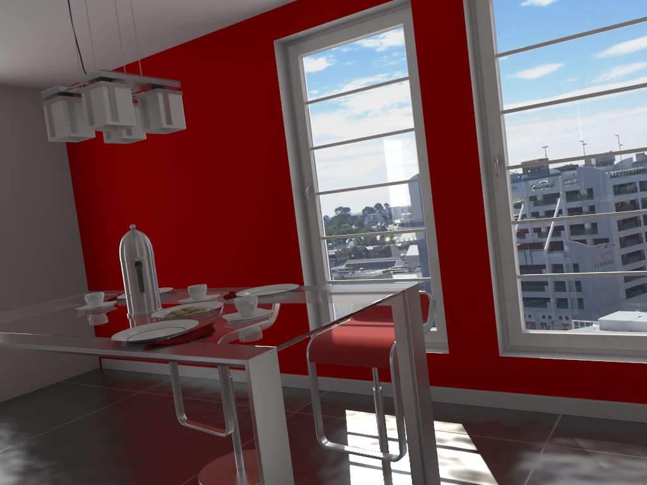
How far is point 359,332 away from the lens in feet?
7.47

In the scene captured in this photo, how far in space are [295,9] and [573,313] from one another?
8.24 ft

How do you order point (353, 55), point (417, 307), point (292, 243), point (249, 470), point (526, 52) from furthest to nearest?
point (292, 243) > point (353, 55) > point (526, 52) > point (249, 470) > point (417, 307)

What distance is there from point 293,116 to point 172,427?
7.21ft

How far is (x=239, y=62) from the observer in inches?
155

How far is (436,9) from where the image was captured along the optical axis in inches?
123

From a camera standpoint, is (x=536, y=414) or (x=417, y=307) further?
(x=536, y=414)

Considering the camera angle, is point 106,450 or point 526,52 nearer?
point 526,52

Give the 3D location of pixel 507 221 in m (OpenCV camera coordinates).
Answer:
(1.04, -0.12, 3.17)

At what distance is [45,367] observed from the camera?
487 cm

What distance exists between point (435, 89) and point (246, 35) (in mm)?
1474

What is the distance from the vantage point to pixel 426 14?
316cm

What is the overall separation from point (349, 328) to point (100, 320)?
103 cm

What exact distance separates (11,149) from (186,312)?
3.97 m

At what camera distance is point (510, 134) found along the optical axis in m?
3.11

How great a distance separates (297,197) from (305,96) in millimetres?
685

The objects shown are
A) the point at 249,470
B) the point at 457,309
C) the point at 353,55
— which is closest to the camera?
the point at 249,470

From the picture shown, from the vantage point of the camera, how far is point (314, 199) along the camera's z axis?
386 centimetres

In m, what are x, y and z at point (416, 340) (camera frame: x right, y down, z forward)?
(0.28, 0.30, 1.69)

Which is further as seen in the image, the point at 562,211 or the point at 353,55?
the point at 353,55

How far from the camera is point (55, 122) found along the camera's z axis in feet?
5.66

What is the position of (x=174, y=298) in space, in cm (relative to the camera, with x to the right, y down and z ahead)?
(-55, 21, 206)

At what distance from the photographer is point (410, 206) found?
3498 millimetres
